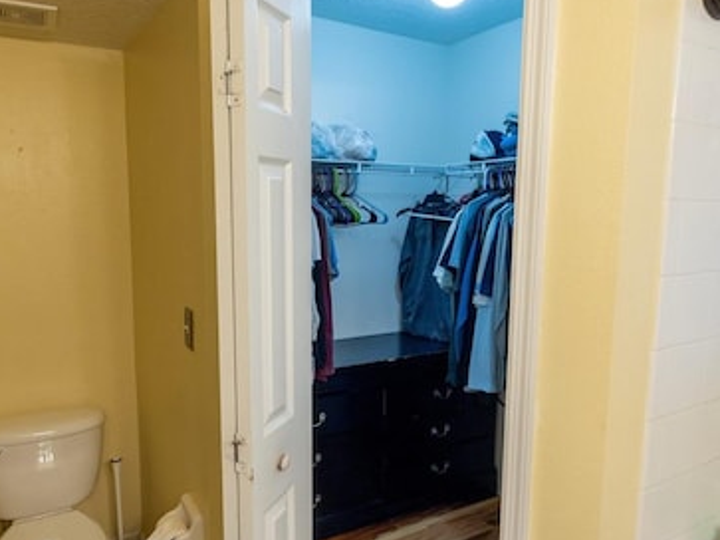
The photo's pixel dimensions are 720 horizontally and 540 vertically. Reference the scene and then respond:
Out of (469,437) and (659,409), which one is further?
(469,437)

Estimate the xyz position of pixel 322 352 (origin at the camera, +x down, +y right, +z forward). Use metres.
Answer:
(0.32, -0.15, 2.12)

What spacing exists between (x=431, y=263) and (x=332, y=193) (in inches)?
26.2

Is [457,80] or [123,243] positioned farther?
[457,80]

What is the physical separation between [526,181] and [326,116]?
6.19 feet

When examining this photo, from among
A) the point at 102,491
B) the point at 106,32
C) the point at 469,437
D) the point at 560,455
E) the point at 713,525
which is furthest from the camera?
the point at 469,437

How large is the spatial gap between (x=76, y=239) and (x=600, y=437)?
1.87m

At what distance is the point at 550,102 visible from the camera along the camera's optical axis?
1.00 meters

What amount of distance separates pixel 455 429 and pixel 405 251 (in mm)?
925

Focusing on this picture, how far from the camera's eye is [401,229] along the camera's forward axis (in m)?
2.95

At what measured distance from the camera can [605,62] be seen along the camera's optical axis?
957mm

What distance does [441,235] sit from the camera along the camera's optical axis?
110 inches

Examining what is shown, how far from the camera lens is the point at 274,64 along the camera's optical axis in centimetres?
113

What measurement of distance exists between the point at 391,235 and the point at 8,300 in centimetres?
180

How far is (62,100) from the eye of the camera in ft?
6.39

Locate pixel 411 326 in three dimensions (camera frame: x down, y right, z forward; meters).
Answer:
(0.30, 0.26, 2.94)

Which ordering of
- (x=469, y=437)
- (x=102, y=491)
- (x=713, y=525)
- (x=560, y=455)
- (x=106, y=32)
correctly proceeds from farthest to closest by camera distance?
1. (x=469, y=437)
2. (x=102, y=491)
3. (x=106, y=32)
4. (x=713, y=525)
5. (x=560, y=455)

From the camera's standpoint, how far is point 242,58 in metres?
0.97

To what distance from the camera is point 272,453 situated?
1157mm

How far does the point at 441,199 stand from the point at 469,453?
128cm

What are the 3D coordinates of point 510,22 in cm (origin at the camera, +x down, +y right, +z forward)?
(-122, 73, 283)

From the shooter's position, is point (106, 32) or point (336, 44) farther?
point (336, 44)

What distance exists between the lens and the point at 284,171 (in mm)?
1185
